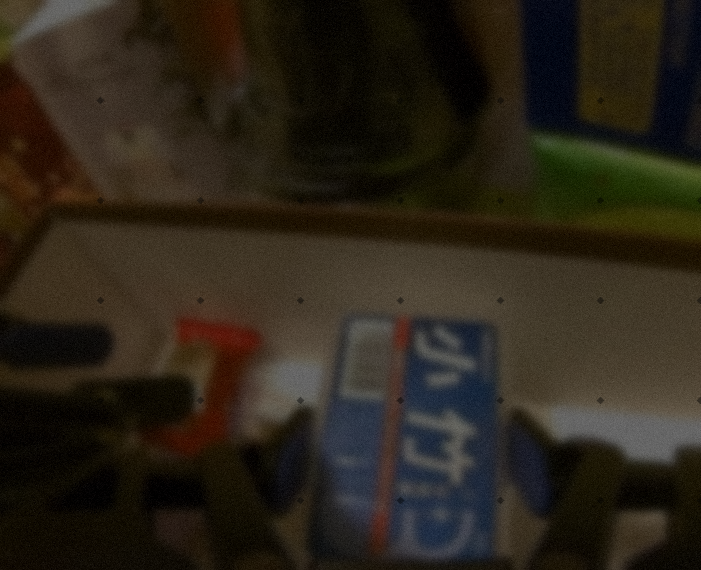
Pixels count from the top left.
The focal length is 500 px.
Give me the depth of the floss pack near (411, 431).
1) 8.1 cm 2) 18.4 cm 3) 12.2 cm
3
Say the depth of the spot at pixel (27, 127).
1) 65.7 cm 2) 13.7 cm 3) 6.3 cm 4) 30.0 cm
4
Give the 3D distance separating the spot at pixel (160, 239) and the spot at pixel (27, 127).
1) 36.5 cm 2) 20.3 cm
2
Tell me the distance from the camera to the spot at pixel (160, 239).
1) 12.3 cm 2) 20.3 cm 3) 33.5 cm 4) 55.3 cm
2
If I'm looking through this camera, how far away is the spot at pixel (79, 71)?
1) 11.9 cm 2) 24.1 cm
2
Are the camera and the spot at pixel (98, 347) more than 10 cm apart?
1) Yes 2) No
1
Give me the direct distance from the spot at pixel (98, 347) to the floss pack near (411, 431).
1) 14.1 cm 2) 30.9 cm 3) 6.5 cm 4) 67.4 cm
1
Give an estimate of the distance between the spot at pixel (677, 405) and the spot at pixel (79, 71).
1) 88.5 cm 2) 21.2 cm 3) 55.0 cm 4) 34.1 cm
4
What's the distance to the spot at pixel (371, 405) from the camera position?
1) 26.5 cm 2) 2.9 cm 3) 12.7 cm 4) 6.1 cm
3
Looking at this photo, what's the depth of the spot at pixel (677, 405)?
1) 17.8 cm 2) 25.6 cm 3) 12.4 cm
1
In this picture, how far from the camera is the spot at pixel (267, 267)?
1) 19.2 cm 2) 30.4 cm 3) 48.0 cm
1
